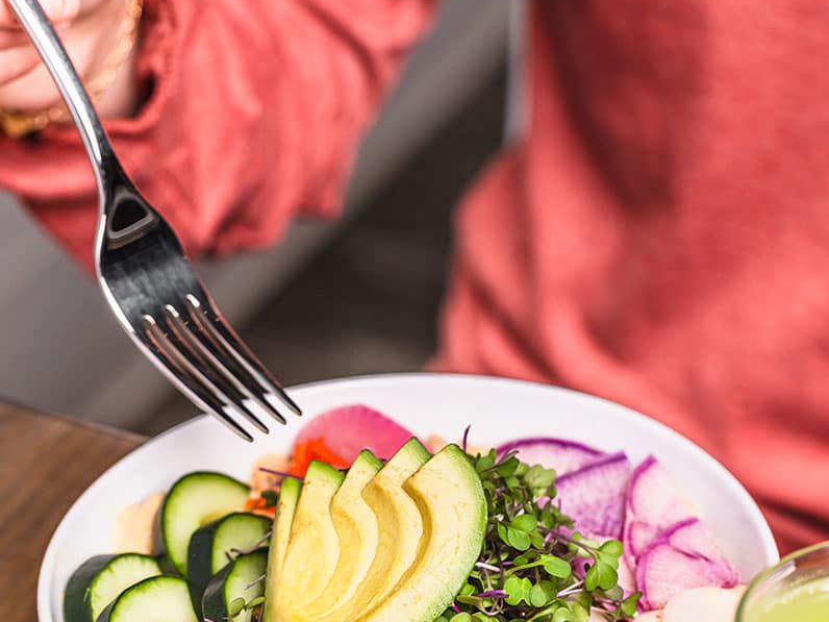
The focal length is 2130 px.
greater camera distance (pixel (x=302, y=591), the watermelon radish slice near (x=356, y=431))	watermelon radish slice near (x=356, y=431)
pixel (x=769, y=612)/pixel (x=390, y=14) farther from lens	pixel (x=390, y=14)
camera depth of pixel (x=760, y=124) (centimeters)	73.4
